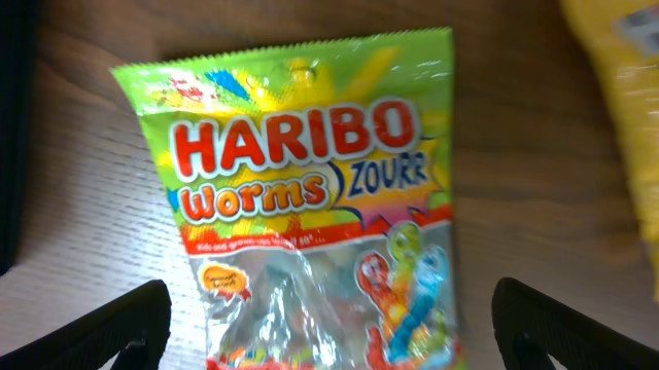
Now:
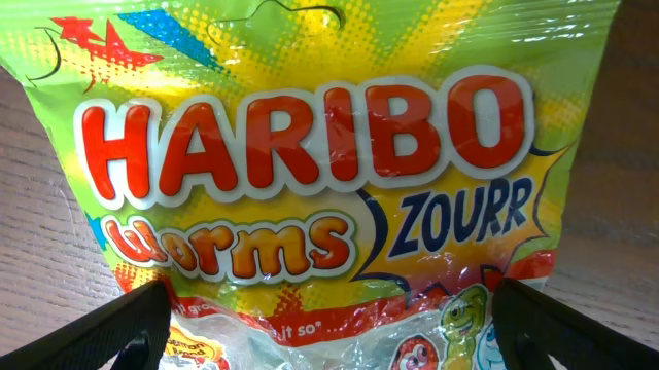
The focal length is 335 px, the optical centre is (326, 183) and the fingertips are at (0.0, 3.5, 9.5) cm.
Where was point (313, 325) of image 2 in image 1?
[307, 236]
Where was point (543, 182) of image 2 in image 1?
[432, 155]
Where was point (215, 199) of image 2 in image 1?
[253, 170]
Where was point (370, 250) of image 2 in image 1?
[336, 193]
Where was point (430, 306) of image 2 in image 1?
[379, 231]
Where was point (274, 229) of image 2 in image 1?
[284, 183]
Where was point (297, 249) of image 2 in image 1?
[297, 193]
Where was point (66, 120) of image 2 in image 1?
[164, 132]
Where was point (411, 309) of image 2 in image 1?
[366, 231]
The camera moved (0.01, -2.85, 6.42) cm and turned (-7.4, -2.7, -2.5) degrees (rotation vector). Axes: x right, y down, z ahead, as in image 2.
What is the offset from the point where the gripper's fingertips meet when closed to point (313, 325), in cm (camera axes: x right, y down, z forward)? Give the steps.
Same point in image 1: (307, 236)
Lens distortion: small
Without the rotation = (307, 236) rotated by (7.4, 2.7, 2.5) degrees = (322, 192)
Shift in y = 192 - 325 = -133 px
Pixels from centre = 192 - 183 = 9 px
Depth = (focal length × move down - pixels from centre × move ahead) / shift = (335 × (-2.85) - 9 × 6.42) / (-133) = (-954.75 - 57.78) / (-133) = -1012.53 / (-133) = 7.6 cm
Right of the camera = (x - centre x) × depth / focal length = (313 - 326) × 7.6 / 335 = -0.3 cm
Down from the camera = (y - centre y) × depth / focal length = (325 - 183) × 7.6 / 335 = 3.2 cm
Offset = (right, down, depth) - fingertips = (-0.3, 3.2, 7.6) - (0.0, 3.5, 9.5) = (-0.3, -0.3, -1.9) cm
Between the fingers? yes
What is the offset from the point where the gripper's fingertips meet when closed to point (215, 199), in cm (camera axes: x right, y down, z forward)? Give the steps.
Same point in image 1: (253, 170)
Lens distortion: small
Without the rotation = (253, 170) rotated by (7.4, 2.7, 2.5) degrees = (270, 124)
Shift in y = 124 - 199 = -75 px
Pixels from centre = 124 - 183 = -59 px
Depth = (focal length × move down - pixels from centre × move ahead) / shift = (335 × (-2.85) - (-59) × 6.42) / (-75) = (-954.75 - (-378.78)) / (-75) = -575.97 / (-75) = 7.7 cm
Right of the camera = (x - centre x) × depth / focal length = (215 - 326) × 7.7 / 335 = -2.6 cm
Down from the camera = (y - centre y) × depth / focal length = (199 - 183) × 7.7 / 335 = 0.4 cm
Offset = (right, down, depth) - fingertips = (-2.6, 0.4, 7.7) - (0.0, 3.5, 9.5) = (-2.6, -3.1, -1.8) cm
Between the fingers? no
